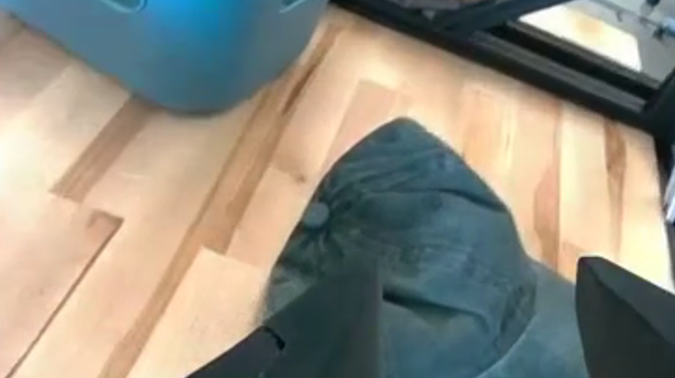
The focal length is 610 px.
Input: Looking at this photo, what's the depth of pixel <276, 177>?
Output: 15.7 inches
Input: Given pixel <498, 298> and pixel <174, 153>, return the one closer to the camera.
Output: pixel <498, 298>
Input: Looking at this photo, what's the depth of pixel <51, 205>?
Output: 13.8 inches
Input: What is the depth value of pixel <73, 45>?
Output: 15.5 inches
Input: In this picture, how far from the camera is pixel <472, 125>?
Output: 18.8 inches
Input: Find the real distance, not the image one, between pixel <472, 125> and pixel <174, 153>.
Output: 8.9 inches
Input: i need the depth for pixel <220, 362>
Output: 2.7 inches
Input: Find the distance between pixel <73, 45> and pixel <51, 205>.
Output: 4.2 inches
